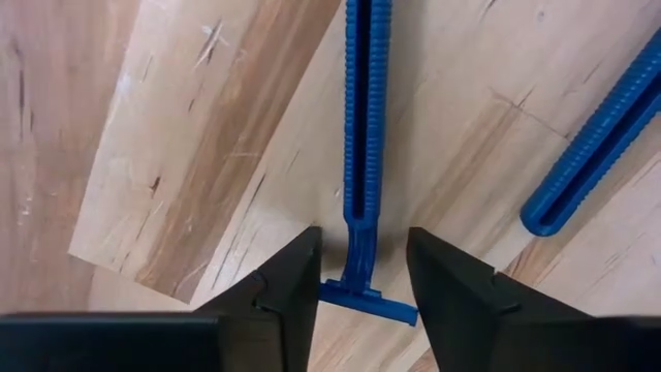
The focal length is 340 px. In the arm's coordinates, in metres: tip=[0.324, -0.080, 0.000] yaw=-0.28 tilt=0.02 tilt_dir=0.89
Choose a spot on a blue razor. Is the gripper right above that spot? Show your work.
Blue razor: at (360, 155)
Spot straight below the gripper: (363, 246)
Gap right in the picture ~ -0.002 m
Gap up in the picture ~ 0.034 m
Picture right, in the arm's axes = (cos(yaw), sin(yaw)) = (cos(-0.28), sin(-0.28)) = (0.961, -0.276)
Picture up, in the arm's axes = (-sin(yaw), cos(yaw)) = (0.276, 0.961)
Move = gap right * picture right + gap up * picture up = -0.002 * (0.961, -0.276) + 0.034 * (0.276, 0.961) = (0.007, 0.033) m
Goal = tip + move = (0.324, -0.080) + (0.007, 0.033) = (0.331, -0.047) m
Distance to move = sqrt(0.007**2 + 0.033**2) = 0.034 m
Lined up (within 0.02 m)? 0.034 >= 0.02, so no
